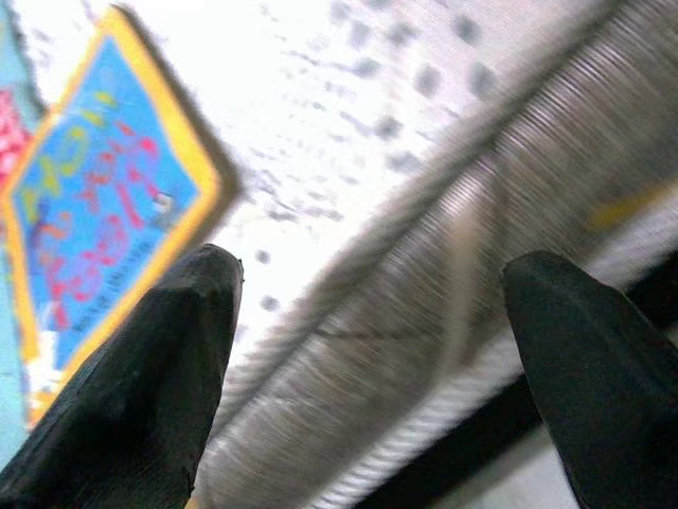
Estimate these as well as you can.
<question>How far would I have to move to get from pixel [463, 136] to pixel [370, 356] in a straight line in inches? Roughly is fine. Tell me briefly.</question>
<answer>The distance separating pixel [463, 136] and pixel [370, 356] is roughly 3 inches.</answer>
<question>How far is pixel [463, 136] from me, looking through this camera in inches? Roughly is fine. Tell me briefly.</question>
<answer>Pixel [463, 136] lies at roughly 5 inches from the camera.</answer>
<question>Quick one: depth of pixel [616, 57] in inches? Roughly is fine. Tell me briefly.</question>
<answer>Pixel [616, 57] lies at roughly 4 inches from the camera.</answer>
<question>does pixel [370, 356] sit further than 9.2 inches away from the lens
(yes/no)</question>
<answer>no</answer>
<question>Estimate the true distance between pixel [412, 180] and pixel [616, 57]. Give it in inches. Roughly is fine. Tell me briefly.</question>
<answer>The straight-line distance between pixel [412, 180] and pixel [616, 57] is 2 inches.</answer>
